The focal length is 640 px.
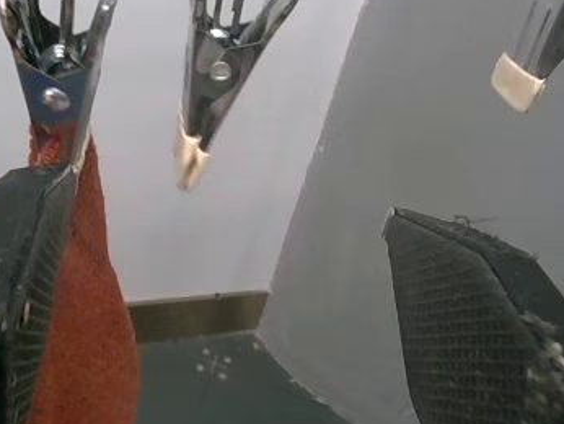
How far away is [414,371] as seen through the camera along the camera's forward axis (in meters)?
0.102

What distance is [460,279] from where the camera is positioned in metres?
0.089

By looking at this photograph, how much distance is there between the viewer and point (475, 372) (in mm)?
83

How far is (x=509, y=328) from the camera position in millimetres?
78

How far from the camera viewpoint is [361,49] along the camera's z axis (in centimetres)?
98.2

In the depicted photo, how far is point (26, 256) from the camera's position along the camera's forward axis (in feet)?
0.231

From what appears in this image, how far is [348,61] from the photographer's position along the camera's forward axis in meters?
1.011

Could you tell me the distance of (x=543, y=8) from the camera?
208mm

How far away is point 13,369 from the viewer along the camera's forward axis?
0.066 metres
